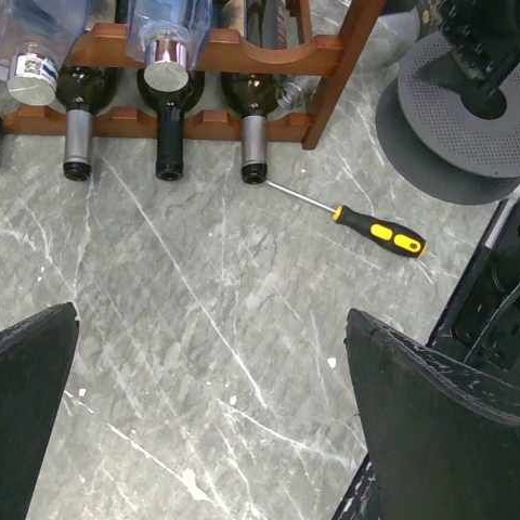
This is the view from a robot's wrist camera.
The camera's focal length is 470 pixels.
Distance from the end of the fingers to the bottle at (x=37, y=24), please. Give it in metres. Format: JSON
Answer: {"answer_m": 0.315}
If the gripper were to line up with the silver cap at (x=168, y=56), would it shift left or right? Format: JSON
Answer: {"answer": "left"}
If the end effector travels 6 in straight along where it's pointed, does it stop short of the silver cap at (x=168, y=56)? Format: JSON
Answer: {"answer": true}
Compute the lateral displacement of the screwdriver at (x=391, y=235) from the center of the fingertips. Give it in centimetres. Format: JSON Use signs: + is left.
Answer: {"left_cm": -17.5}
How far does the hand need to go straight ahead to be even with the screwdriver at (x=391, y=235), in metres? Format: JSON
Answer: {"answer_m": 0.255}
